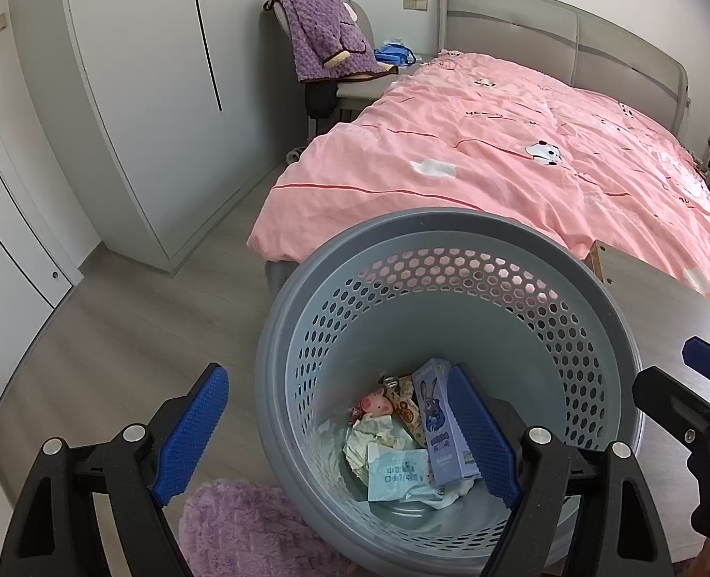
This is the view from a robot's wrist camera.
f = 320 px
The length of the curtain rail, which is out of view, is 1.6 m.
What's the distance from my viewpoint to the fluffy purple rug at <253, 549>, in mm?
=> approximately 202 millimetres
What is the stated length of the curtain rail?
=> 1.6 m
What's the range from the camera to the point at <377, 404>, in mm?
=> approximately 363 millimetres
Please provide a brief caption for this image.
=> Wastebasket held before a bed
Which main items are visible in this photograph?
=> The photograph shows a bed, a perforated basket containing discarded items, a wardrobe, a chair with a garment on it, and a fluffy rug.
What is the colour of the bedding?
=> The bedding is predominantly pink.
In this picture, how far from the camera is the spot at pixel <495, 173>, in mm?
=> approximately 454 millimetres
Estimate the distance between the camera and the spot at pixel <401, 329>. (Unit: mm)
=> approximately 330 millimetres
